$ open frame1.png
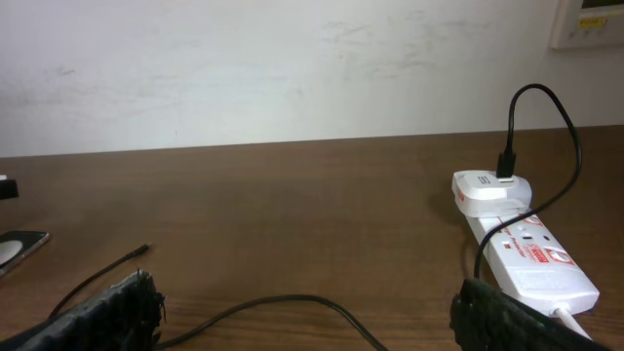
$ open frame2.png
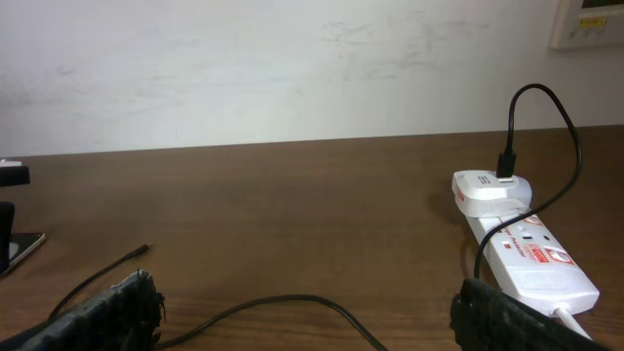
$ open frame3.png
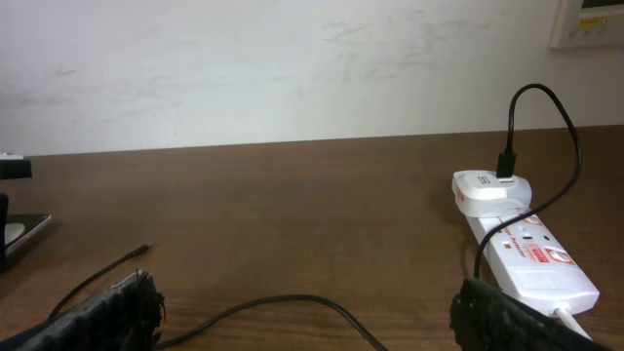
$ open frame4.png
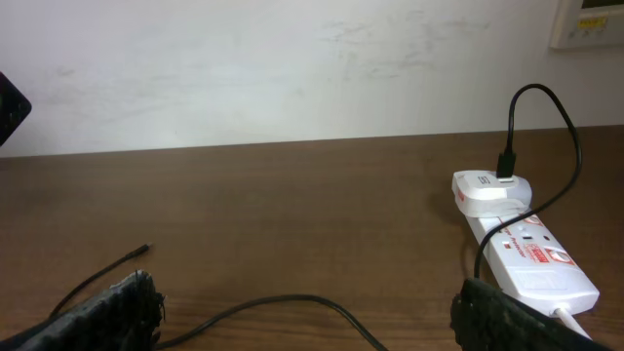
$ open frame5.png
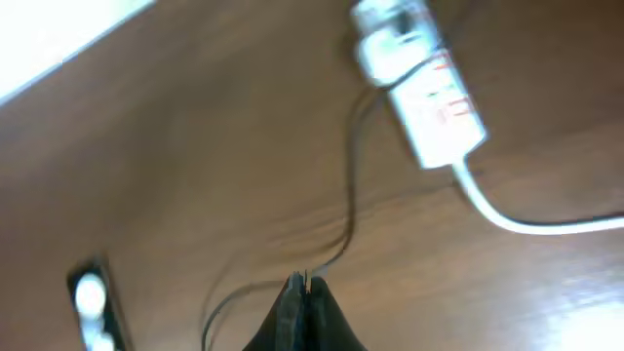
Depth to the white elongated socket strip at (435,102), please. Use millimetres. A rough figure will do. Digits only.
332

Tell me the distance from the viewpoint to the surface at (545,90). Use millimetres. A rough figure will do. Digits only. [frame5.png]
327

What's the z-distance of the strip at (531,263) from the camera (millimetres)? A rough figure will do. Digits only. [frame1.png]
276

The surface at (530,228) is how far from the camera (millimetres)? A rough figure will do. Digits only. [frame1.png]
316

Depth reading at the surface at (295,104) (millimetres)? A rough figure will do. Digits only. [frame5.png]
406

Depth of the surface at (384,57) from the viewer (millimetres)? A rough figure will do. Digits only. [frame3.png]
550

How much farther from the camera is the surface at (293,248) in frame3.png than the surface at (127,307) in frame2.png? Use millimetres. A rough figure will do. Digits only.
283

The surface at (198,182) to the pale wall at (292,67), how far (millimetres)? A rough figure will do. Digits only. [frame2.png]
261

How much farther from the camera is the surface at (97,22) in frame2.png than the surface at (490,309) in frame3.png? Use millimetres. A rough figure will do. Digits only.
485

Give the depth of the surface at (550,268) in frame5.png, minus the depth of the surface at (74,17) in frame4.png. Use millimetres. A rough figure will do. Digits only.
-252

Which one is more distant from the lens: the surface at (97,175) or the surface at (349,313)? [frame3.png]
surface at (97,175)

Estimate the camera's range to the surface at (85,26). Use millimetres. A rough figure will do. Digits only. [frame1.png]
568

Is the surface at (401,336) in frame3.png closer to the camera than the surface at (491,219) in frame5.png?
yes

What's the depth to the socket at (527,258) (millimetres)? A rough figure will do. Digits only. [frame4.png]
281

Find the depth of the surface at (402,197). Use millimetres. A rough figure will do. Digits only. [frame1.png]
432

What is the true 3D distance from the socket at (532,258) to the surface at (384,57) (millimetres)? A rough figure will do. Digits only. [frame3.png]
395

